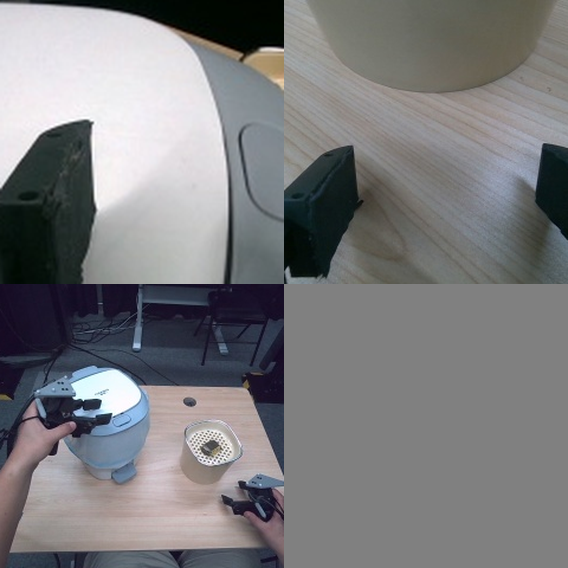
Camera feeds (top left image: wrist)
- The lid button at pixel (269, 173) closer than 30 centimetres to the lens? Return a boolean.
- true
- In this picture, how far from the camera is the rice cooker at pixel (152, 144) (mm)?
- About 137 millimetres from the camera.
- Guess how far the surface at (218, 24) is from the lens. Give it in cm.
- Depth: 139.7 centimetres.
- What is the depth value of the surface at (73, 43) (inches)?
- It's 6.9 inches away.
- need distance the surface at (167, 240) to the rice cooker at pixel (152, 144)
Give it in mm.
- ~33 millimetres
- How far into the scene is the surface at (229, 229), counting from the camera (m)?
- It's roughly 0.117 metres from the lens.
